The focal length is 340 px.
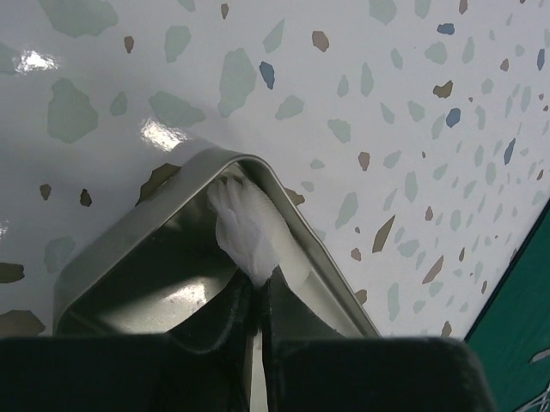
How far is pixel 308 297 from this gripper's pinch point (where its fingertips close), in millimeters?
54

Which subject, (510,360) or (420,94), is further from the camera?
(510,360)

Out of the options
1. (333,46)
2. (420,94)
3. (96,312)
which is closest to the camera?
(96,312)

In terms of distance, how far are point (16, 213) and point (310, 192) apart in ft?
0.392

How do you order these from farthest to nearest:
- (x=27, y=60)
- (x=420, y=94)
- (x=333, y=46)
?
(x=420, y=94)
(x=333, y=46)
(x=27, y=60)

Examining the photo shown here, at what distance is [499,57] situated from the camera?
232mm

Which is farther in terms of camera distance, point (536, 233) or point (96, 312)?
point (536, 233)

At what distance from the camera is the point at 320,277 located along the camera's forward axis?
191mm

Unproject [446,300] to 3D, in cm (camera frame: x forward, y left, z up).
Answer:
(27.3, -13.6, -7.6)

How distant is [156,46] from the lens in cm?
11.9

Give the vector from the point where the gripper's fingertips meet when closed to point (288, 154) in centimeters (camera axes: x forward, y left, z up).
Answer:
(1.0, -1.2, 5.0)

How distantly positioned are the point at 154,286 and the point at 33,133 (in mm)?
70

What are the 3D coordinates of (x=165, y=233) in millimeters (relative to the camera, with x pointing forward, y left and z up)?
(135, 46, -10)

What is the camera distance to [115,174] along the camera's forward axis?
120 millimetres

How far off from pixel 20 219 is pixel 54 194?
0.013 metres

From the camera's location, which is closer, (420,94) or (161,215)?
(161,215)

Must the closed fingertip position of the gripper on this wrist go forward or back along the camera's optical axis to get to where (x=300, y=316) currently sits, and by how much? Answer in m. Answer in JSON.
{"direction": "back", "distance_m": 0.063}

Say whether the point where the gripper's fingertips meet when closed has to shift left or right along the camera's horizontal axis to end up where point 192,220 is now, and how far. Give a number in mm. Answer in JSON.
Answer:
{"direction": "left", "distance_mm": 29}

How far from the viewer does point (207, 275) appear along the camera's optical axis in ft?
0.491

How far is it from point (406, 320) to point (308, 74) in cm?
19.2

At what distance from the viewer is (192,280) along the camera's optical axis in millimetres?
146

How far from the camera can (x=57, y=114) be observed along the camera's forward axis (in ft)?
0.352

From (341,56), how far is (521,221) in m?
0.265

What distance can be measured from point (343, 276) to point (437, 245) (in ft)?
0.313

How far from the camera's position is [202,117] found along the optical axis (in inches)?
5.20

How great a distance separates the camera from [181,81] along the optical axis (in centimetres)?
12.5

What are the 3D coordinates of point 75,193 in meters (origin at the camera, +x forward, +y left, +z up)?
(0.115, 0.071, 0.005)
